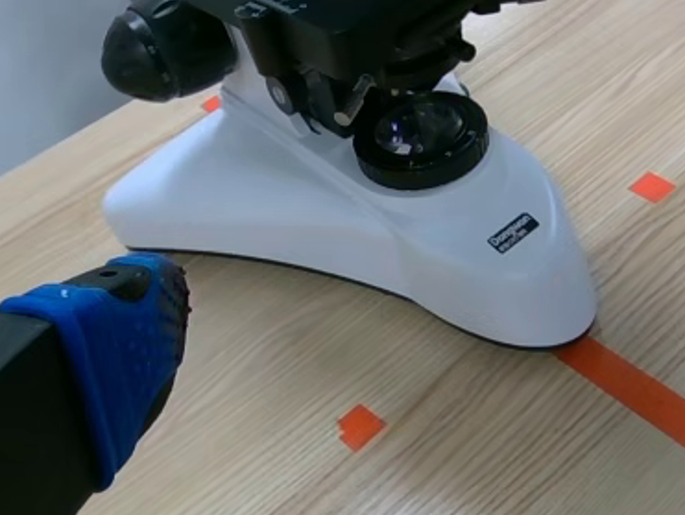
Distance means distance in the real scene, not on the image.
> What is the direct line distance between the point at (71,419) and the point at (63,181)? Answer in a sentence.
distance from the point at (71,419) to the point at (63,181) is roughly 495mm
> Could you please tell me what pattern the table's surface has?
A wood grain pattern
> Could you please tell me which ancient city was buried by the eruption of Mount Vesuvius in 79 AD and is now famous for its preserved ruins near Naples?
The city was Pompeii.
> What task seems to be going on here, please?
A gripper seems to be approaching or getting ready to handle equipment on a table.
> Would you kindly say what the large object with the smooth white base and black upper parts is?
A microscope
